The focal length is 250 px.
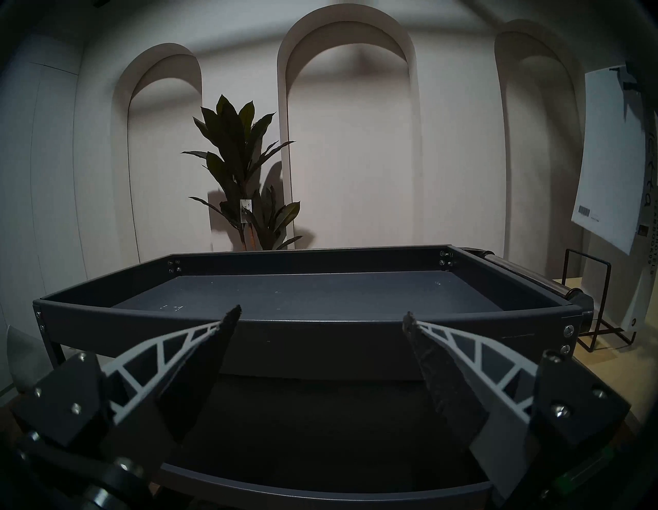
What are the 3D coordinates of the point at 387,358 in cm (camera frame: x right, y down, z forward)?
(5.6, 9.0, 20.7)

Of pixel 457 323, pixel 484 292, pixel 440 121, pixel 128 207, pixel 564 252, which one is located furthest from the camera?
pixel 128 207

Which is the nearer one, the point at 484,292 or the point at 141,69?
the point at 484,292

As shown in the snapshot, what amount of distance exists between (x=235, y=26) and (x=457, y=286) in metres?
1.873

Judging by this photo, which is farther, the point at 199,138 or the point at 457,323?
the point at 199,138

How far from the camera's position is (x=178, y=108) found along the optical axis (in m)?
1.606

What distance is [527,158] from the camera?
4.667ft

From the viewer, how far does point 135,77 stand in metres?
1.544

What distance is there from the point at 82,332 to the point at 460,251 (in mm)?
615

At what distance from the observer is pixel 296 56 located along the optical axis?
148.3 centimetres

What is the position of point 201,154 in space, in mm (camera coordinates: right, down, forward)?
(-640, -524, 1268)

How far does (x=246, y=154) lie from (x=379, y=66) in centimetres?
101.4

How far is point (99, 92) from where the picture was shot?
1457 mm

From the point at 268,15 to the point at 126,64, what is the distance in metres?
1.099

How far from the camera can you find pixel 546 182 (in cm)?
142.8

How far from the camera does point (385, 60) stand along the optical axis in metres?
1.426

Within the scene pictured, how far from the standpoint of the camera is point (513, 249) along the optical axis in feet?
5.028
